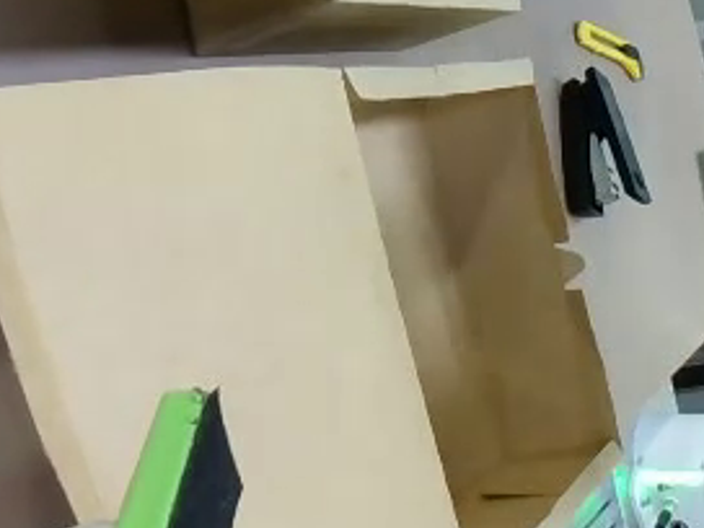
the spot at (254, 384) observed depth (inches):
11
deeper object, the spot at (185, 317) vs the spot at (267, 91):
spot at (267, 91)
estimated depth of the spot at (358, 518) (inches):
13
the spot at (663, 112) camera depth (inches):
37
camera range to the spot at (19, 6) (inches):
14
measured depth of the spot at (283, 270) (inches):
12
